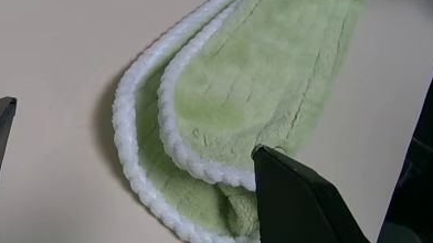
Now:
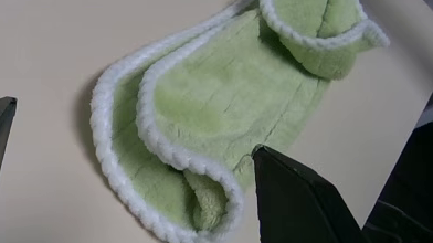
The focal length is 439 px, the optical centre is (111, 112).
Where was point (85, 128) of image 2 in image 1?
[110, 146]
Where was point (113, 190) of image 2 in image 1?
[144, 205]
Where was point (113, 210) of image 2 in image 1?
[144, 222]
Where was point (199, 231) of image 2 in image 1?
[236, 237]
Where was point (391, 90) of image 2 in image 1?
[408, 39]
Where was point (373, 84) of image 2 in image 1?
[390, 36]
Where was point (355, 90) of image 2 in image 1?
[372, 46]
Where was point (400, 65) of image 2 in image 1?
[415, 9]
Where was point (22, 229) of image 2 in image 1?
out of view
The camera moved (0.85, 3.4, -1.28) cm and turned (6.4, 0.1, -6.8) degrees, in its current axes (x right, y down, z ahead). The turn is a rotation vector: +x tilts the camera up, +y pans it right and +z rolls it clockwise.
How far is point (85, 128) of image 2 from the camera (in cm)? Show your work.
Same point in image 1: (110, 146)
Lens distortion: small
Corrected for the turn = (110, 146) rotated by (-6.4, -0.1, 6.8) degrees = (102, 195)
Shift in y = 195 - 128 = 67 px
Pixels from centre = 195 - 112 = 83 px
Depth = (focal length · move down - pixels from centre · move ahead) / shift = (439 · 3.4 - 83 · (-1.28)) / 67 = (1492.6 - (-106.24)) / 67 = 1598.84 / 67 = 23.9 cm
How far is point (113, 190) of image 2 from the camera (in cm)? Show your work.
Same point in image 1: (144, 205)
Lens distortion: small
Corrected for the turn = (144, 205) rotated by (-6.4, -0.1, 6.8) degrees = (130, 261)
Shift in y = 261 - 190 = 71 px
Pixels from centre = 261 - 112 = 149 px
Depth = (focal length · move down - pixels from centre · move ahead) / shift = (439 · 3.4 - 149 · (-1.28)) / 71 = (1492.6 - (-190.72)) / 71 = 1683.32 / 71 = 23.7 cm
